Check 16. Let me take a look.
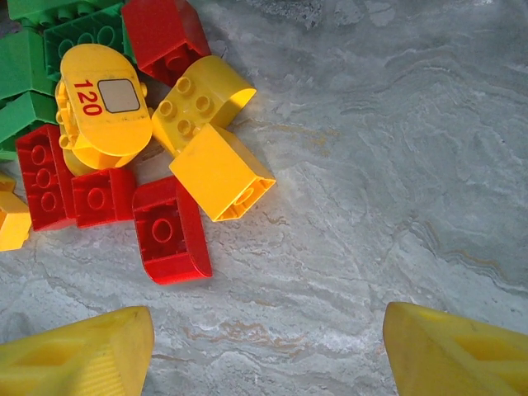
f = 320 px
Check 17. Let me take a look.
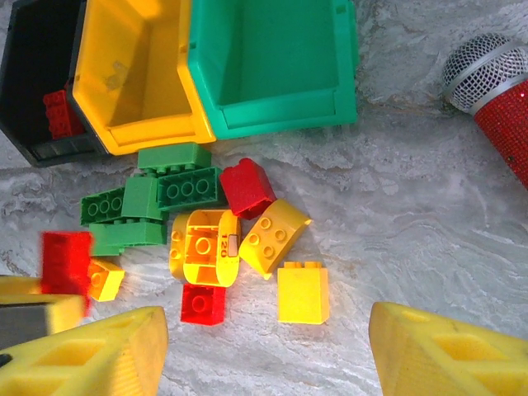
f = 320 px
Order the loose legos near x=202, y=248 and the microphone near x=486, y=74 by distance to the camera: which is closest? Closer: the microphone
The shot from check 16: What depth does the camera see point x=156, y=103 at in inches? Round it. It's about 8 in away.
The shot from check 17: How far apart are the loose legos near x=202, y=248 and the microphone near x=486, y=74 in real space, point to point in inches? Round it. Estimated: 9 in.
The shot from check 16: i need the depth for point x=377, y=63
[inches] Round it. Roughly 6 in.
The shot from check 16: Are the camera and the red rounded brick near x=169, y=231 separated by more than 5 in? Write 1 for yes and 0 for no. 1
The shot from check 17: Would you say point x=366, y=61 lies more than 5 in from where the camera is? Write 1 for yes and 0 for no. 1
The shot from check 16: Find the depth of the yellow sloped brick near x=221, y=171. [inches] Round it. Looks like 6 in.
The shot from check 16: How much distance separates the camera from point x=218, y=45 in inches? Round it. It's about 8 in away.
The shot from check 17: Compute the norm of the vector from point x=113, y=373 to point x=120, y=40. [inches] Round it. Around 14 in.
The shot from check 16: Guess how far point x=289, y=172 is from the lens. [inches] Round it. The camera is 7 in from point x=289, y=172.
